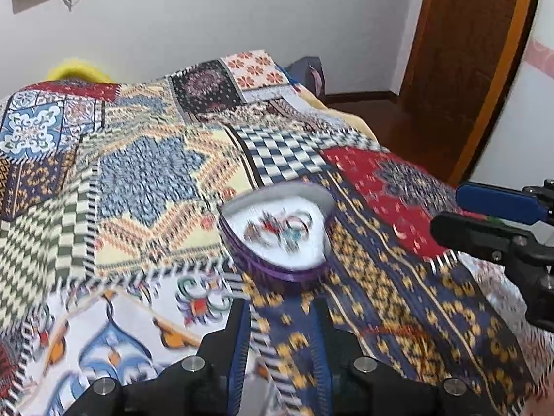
> If I'm looking through this camera, how far away is the patchwork bedspread seen at 101,269?
0.214 metres
> Can you tell whether the heart-shaped jewelry box seen at 281,216 is broader than 0.047 metres? (Y/N)
Y
> How far are the patchwork bedspread seen at 101,269 and the heart-shaped jewelry box seen at 281,216 from each other?
0.161 metres
> distance camera the heart-shaped jewelry box seen at 281,216
0.255 metres
